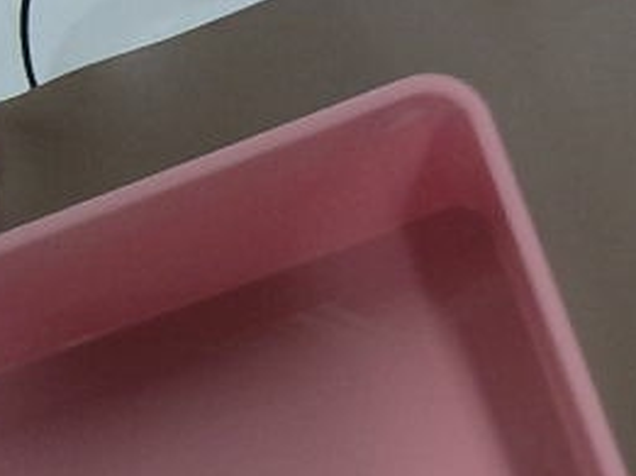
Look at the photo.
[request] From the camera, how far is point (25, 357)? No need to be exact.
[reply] 36 centimetres.
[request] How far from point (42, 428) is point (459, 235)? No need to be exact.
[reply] 14 centimetres.
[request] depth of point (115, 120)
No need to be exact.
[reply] 37 centimetres.
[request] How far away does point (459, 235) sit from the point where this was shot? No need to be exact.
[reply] 34 centimetres.
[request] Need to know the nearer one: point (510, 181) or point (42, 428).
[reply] Point (510, 181).
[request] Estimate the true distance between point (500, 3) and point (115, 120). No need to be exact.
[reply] 13 centimetres.
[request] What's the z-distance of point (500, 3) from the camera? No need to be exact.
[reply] 35 centimetres.
